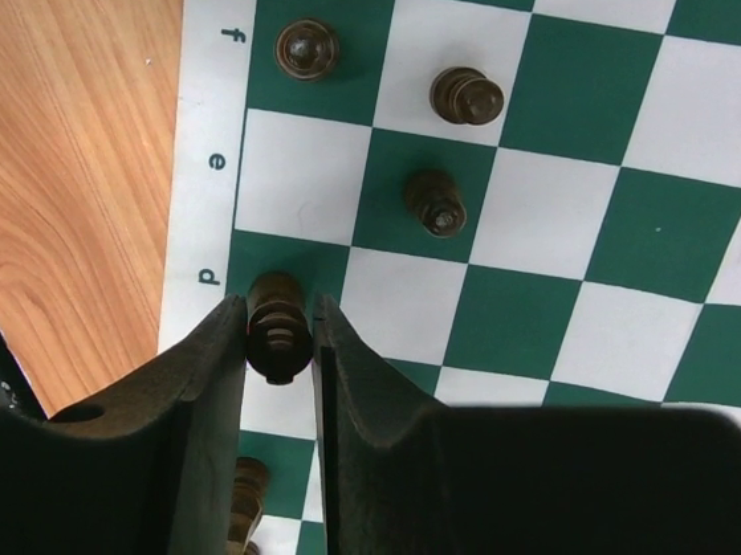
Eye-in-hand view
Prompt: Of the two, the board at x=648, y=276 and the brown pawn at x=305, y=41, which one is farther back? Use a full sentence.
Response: In terms of distance to the camera, between the board at x=648, y=276 and the brown pawn at x=305, y=41 the larger belongs to the board.

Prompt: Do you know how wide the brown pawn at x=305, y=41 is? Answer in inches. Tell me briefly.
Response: The brown pawn at x=305, y=41 measures 0.5 inches across.

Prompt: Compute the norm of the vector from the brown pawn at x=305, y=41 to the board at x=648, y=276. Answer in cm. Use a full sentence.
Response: The segment joining the brown pawn at x=305, y=41 and the board at x=648, y=276 has a length of 13.2 centimetres.

